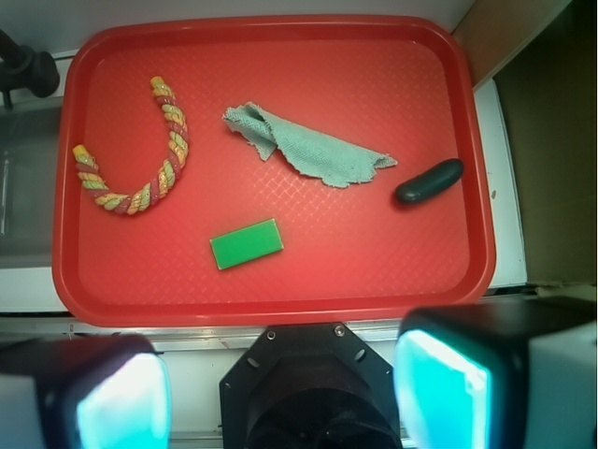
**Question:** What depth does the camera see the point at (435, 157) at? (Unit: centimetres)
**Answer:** 30.5cm.

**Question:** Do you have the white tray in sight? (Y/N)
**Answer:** N.

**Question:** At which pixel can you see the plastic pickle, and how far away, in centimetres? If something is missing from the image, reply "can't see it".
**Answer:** (429, 182), 28.6cm

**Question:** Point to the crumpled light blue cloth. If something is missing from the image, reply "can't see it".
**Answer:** (313, 150)

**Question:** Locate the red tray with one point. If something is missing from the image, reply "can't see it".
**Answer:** (280, 309)

